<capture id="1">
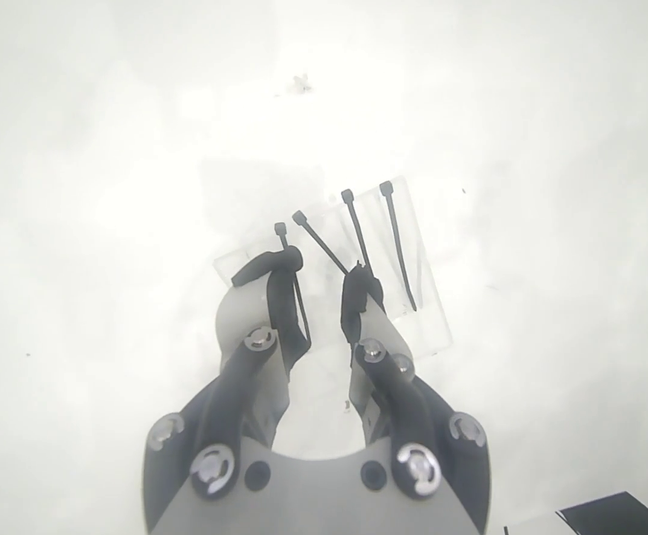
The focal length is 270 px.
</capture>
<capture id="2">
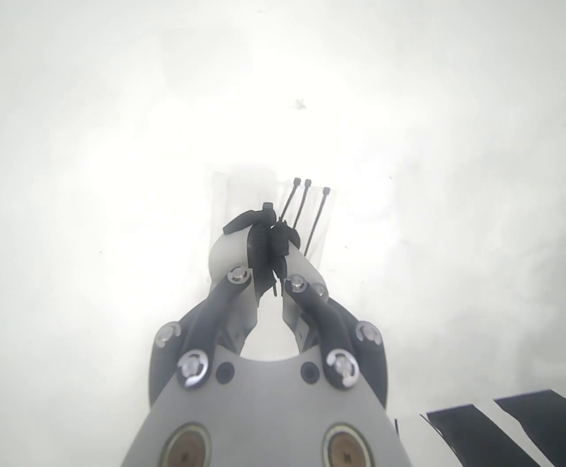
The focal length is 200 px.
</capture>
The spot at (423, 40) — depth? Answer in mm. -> 159
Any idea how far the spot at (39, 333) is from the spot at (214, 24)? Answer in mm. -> 362
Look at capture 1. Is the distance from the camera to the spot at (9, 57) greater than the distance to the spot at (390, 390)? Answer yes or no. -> Yes.
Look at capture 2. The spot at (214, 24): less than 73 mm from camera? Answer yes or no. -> No.
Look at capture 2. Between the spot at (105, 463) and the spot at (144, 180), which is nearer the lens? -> spot at (144, 180)
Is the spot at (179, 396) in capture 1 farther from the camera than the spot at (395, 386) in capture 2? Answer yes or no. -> No.
